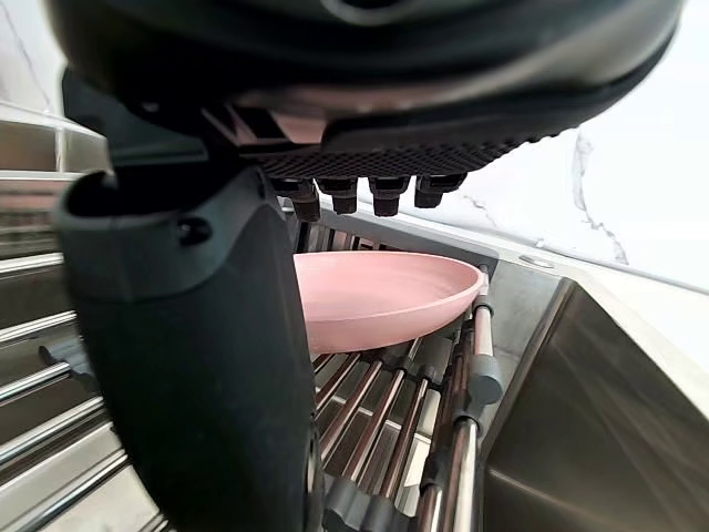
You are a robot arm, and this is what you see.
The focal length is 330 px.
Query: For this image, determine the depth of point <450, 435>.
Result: 12 centimetres
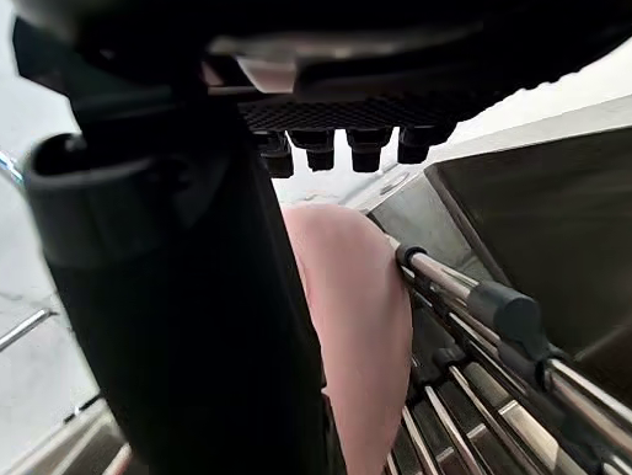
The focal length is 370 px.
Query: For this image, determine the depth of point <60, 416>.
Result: 47 centimetres
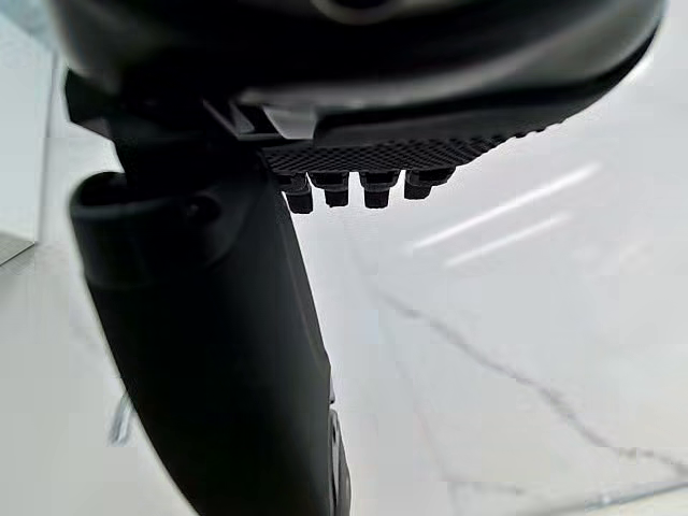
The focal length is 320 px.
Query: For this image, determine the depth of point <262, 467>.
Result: 5 centimetres
